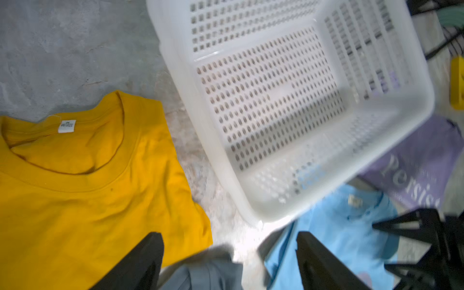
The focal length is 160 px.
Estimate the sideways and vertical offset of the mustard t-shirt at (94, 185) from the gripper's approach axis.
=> left: 16.7 centimeters, then down: 4.3 centimeters
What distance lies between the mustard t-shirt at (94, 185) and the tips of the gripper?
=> about 19.8 centimeters
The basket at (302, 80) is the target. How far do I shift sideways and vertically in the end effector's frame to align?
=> right: 13.2 centimeters, then up: 5.5 centimeters
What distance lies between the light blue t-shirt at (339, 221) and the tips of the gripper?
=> about 30.8 centimeters
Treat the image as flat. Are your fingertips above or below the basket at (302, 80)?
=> below
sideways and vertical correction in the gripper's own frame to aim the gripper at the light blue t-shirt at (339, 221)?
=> right: 20.7 centimeters, then down: 17.0 centimeters
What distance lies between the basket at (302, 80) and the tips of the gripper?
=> about 29.0 centimeters
